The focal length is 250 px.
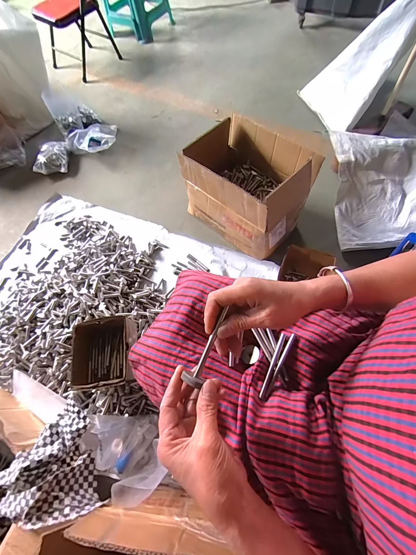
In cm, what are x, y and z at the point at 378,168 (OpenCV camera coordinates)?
(62.1, -39.7, 91.3)

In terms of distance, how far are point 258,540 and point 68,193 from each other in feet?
4.11

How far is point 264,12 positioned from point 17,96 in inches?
62.88

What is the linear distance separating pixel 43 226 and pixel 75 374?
69.9 cm

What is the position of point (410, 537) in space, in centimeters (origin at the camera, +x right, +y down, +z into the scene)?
(13.6, 17.5, 16.8)

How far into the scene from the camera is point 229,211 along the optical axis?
0.76 m

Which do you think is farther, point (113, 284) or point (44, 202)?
point (44, 202)

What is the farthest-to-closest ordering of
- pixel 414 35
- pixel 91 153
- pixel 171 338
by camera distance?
pixel 91 153 > pixel 414 35 > pixel 171 338

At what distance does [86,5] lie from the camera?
1.27 m

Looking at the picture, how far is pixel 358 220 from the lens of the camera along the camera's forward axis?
34.73 inches

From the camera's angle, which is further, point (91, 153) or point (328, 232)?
point (91, 153)

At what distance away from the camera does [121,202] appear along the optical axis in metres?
1.06

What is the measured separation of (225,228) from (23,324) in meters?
0.67

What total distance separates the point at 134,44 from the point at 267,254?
161.1cm

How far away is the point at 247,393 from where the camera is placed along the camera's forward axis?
1.107 ft

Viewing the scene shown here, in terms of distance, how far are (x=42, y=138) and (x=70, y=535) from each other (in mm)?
1575

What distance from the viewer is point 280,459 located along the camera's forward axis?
11.43 inches

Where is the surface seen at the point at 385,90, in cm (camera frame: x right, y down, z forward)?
(72.2, -75.7, 101.5)

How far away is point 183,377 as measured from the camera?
10.53 inches

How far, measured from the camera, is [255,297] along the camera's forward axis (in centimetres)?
26.7

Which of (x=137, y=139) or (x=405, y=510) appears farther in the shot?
(x=137, y=139)

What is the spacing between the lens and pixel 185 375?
0.27 m

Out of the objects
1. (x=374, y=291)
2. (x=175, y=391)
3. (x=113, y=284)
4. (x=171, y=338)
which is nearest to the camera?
(x=175, y=391)
